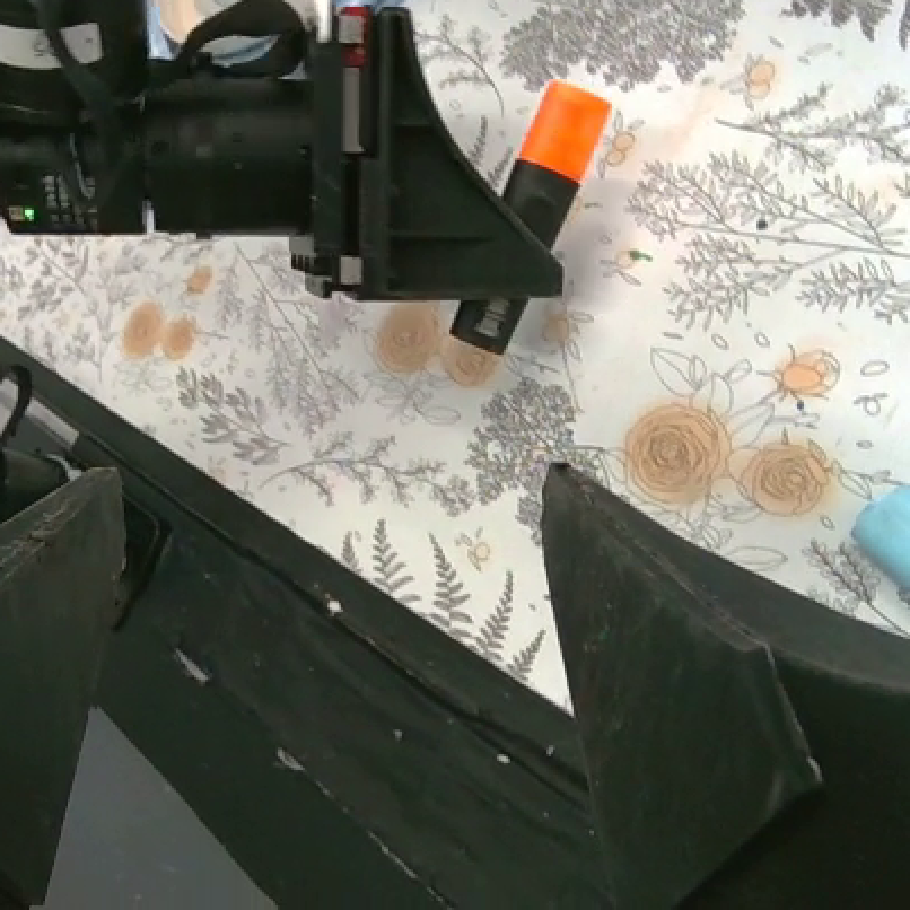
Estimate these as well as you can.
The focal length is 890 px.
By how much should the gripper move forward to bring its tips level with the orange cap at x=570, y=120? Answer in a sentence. For the fingertips to be even with the orange cap at x=570, y=120, the arm must advance 21.0 cm.
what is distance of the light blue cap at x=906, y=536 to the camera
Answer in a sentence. The light blue cap at x=906, y=536 sits 27.1 cm from the camera.
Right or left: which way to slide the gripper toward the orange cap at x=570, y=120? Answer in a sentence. Measured against the claw, the orange cap at x=570, y=120 lies right.
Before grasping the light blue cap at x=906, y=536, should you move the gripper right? yes
